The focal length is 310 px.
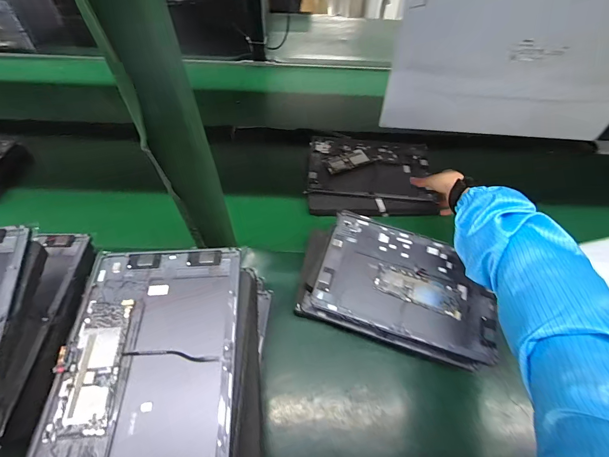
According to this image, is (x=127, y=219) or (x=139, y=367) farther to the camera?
(x=127, y=219)

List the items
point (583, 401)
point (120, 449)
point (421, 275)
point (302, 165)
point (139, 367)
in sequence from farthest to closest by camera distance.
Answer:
point (302, 165), point (421, 275), point (139, 367), point (120, 449), point (583, 401)

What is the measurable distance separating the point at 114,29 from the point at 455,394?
1.799 ft

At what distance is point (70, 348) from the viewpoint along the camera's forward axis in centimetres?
30.6

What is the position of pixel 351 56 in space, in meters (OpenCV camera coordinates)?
(0.146, -0.535, 0.953)

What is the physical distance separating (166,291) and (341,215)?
28.8 cm

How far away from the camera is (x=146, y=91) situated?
25.1 cm

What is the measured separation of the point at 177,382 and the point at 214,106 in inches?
25.01

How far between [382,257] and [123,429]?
1.219ft

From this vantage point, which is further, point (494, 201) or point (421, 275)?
point (421, 275)

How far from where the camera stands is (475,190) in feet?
1.412

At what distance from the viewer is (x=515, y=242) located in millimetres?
343

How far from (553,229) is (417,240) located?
173mm

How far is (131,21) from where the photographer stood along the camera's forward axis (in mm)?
212

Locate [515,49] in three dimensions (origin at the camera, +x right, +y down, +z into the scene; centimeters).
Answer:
(33.2, -28.2, 48.1)

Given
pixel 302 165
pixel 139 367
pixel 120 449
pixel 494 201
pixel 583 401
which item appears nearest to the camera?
pixel 583 401

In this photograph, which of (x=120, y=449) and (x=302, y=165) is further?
(x=302, y=165)

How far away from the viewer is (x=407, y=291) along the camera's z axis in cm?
44.2

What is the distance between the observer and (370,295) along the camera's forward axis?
1.437 ft

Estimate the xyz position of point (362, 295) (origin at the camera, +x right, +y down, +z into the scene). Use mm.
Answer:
(82, 97, 438)

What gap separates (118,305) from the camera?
33.5 cm

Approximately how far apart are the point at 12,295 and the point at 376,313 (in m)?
0.416

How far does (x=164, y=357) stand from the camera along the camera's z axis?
0.308m
